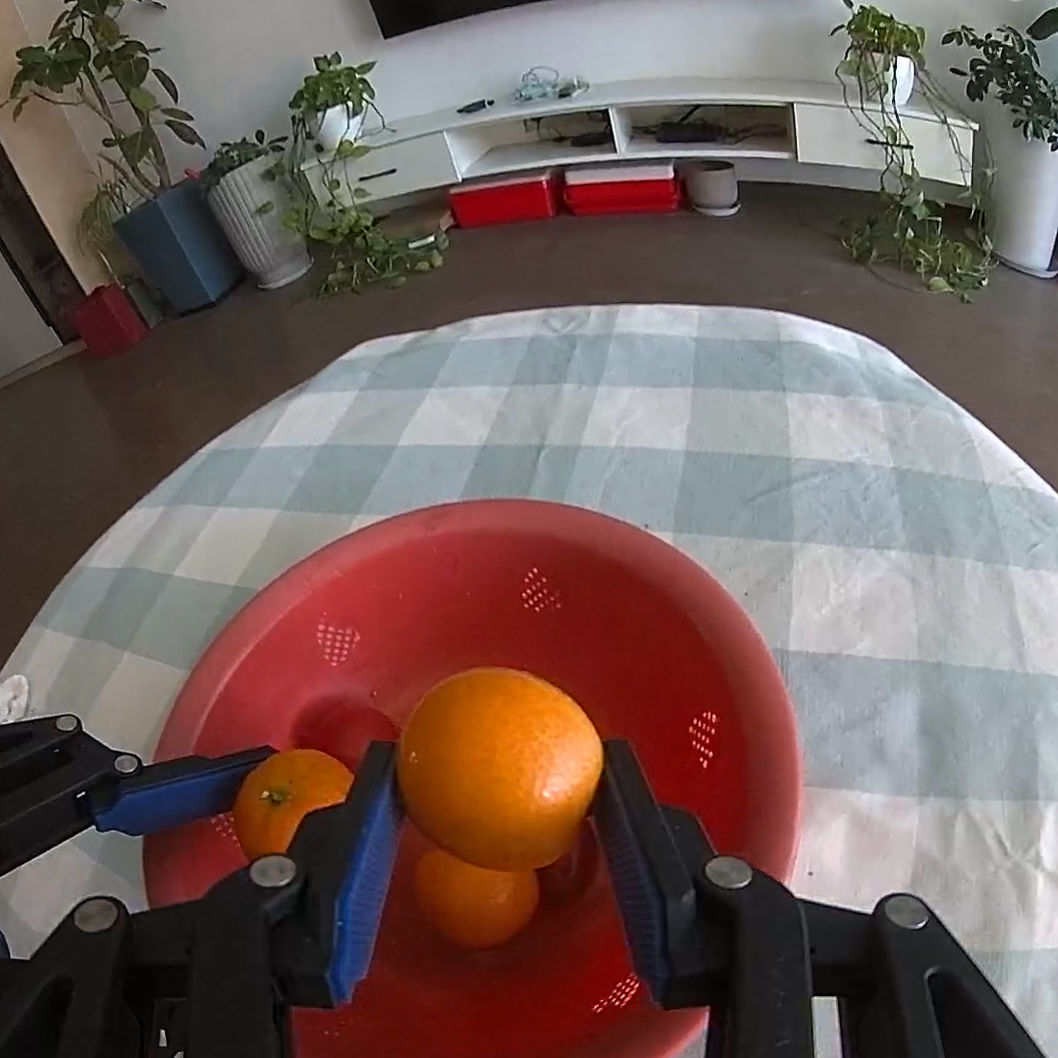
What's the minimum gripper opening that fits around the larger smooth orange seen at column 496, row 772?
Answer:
approx. 3.6 cm
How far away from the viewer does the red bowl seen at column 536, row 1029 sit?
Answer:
approx. 13.4 cm
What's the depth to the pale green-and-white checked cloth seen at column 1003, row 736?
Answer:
approx. 16.4 cm
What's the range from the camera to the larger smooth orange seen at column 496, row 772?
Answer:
approx. 10.0 cm
